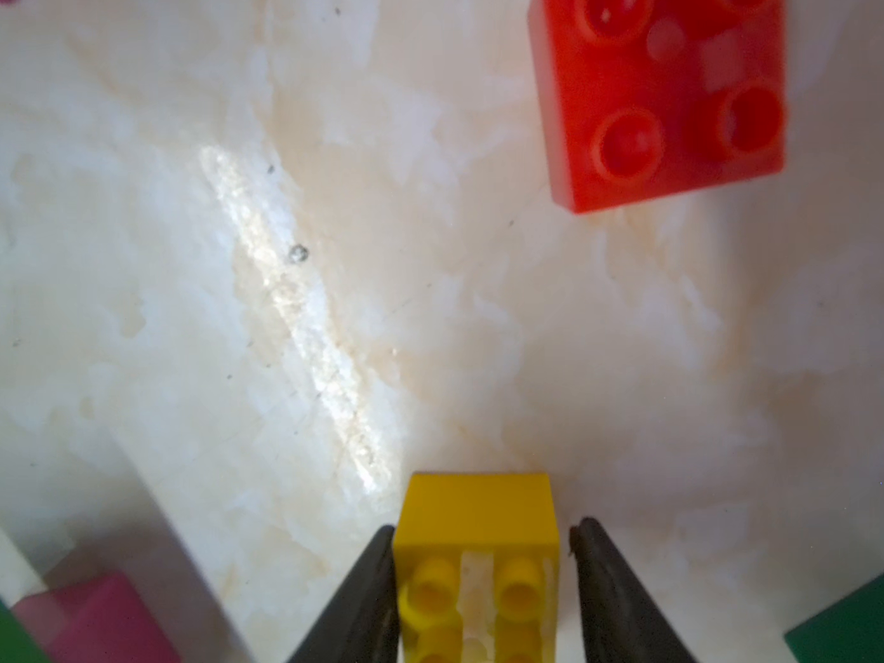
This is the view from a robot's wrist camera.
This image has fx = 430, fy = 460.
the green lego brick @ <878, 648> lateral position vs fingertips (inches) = right by 3.4
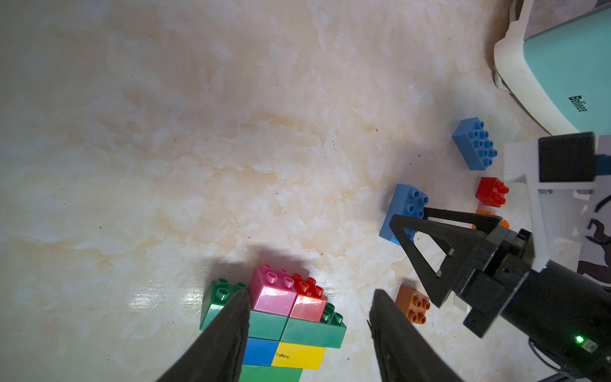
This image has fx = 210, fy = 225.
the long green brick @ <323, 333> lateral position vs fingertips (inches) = right by 0.6
